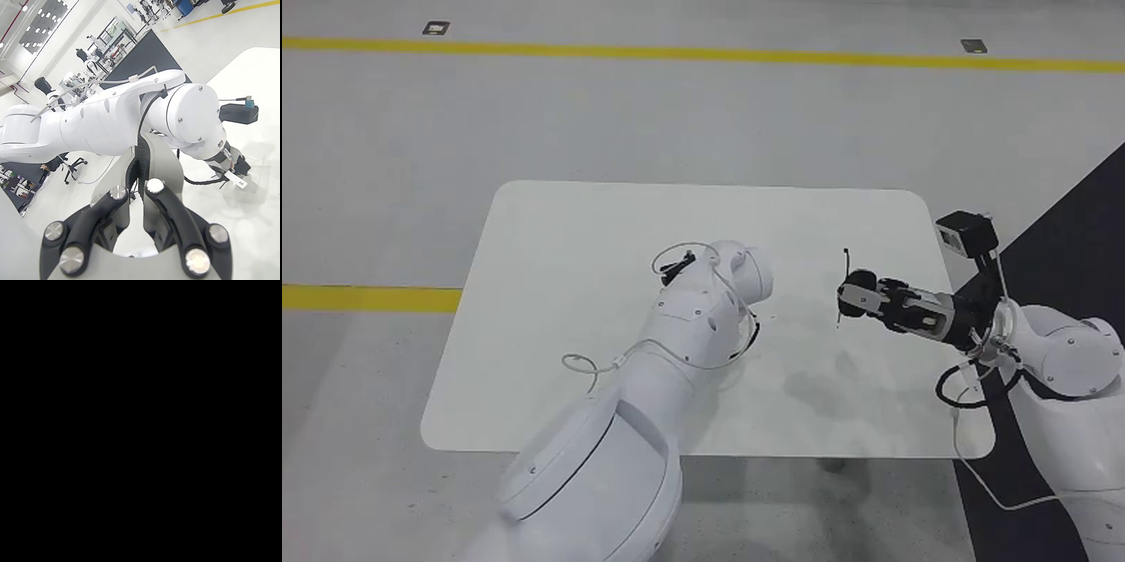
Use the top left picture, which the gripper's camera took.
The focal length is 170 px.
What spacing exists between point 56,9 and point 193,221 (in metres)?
7.069

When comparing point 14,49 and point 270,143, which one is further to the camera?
point 14,49

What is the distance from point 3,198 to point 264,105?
72.4 cm

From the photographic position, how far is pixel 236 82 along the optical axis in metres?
0.633

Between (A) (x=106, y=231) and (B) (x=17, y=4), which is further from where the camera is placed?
(B) (x=17, y=4)

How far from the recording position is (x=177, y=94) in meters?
0.205

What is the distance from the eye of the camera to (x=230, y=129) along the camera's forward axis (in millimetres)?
520

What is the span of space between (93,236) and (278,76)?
26.18 inches

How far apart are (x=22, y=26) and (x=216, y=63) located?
5965mm

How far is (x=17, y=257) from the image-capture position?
341 mm

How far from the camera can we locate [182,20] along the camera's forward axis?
4.896 metres

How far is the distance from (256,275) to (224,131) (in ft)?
0.825

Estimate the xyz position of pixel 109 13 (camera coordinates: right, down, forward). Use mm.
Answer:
(-900, -4067, 5397)

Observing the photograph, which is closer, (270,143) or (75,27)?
(270,143)

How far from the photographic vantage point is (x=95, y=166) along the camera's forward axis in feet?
8.985

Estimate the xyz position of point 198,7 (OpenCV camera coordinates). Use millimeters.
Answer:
(1607, -3553, 4565)

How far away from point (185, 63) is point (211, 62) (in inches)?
28.74

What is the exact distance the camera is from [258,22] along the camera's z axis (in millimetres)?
2105

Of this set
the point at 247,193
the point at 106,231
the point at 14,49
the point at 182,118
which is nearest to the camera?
the point at 106,231

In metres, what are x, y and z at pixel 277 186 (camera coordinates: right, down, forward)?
(0.279, 0.093, 0.342)

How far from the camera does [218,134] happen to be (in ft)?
0.847

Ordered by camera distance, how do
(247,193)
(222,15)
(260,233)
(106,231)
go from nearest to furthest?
(106,231)
(260,233)
(247,193)
(222,15)

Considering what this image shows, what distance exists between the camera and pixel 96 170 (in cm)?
259.5
